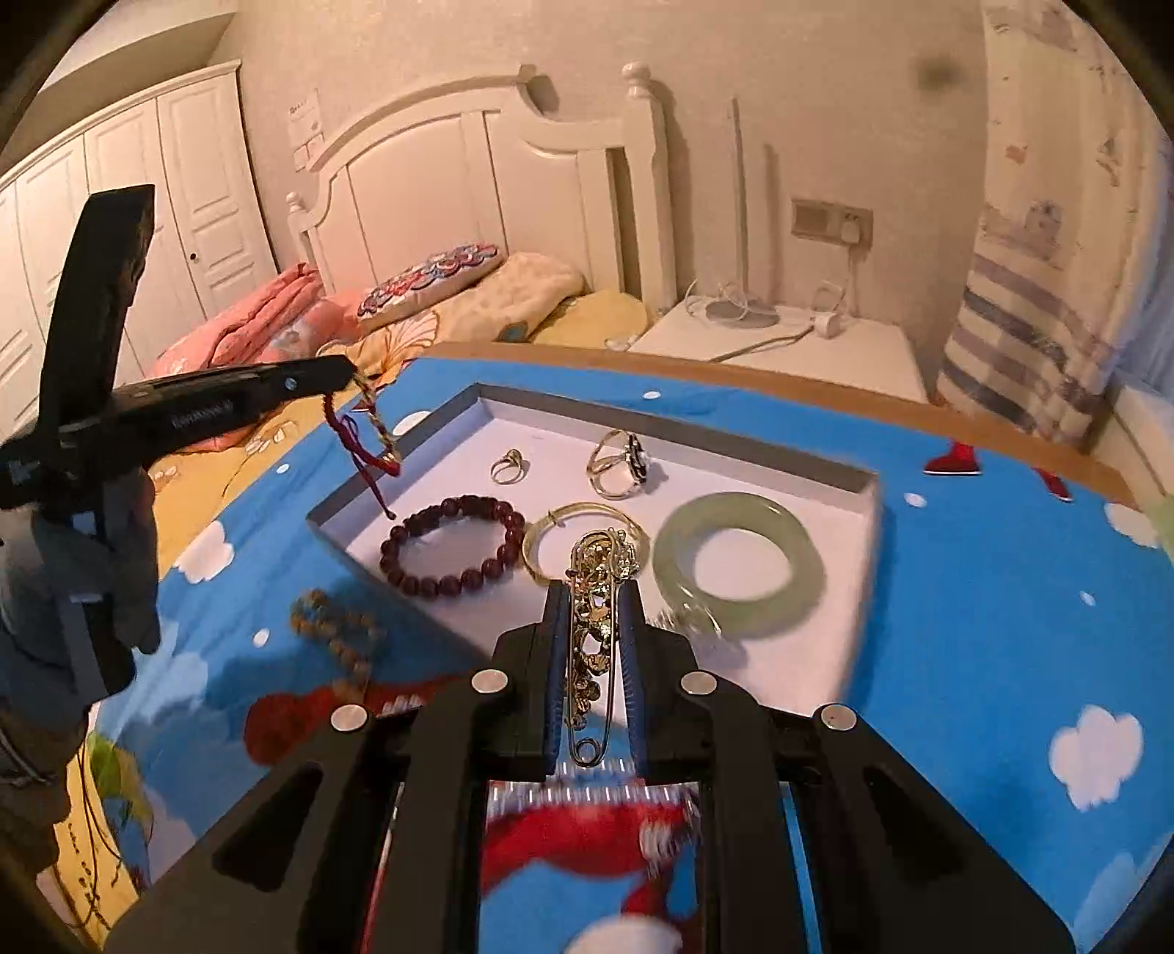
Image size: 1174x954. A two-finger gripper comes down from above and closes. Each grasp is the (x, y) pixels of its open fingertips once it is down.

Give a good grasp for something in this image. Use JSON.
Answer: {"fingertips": [[609, 472], [662, 478]]}

